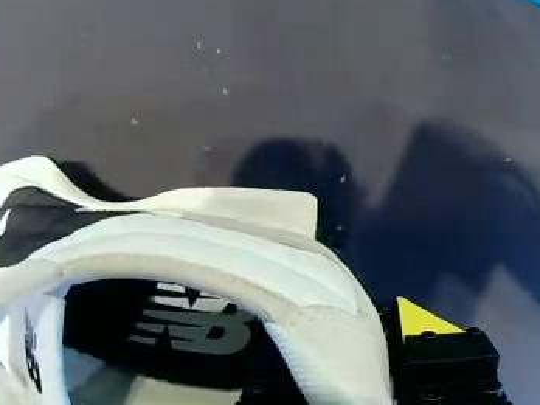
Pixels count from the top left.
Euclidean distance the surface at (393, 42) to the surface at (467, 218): 5.3 in
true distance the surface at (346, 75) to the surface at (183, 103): 4.1 in
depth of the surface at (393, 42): 7.6 in
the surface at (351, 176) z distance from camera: 7.7 in
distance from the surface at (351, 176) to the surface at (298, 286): 5.2 in
